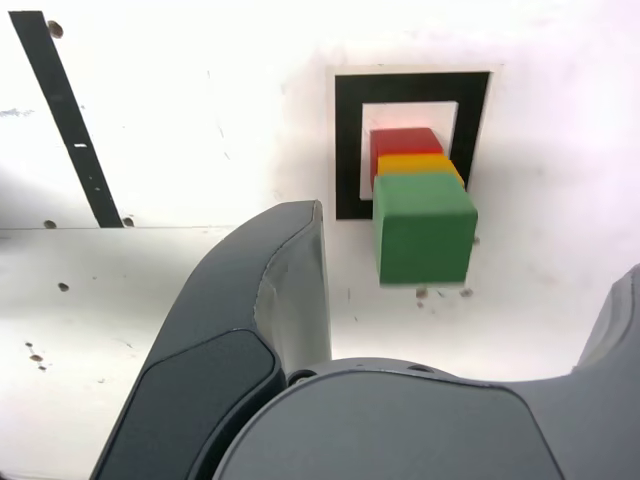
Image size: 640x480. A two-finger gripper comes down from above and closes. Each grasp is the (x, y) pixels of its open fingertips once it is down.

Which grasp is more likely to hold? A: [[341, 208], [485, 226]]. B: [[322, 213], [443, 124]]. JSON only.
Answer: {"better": "A", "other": "slips"}

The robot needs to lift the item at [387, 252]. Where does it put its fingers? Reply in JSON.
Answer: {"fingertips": [[358, 182], [476, 239]]}

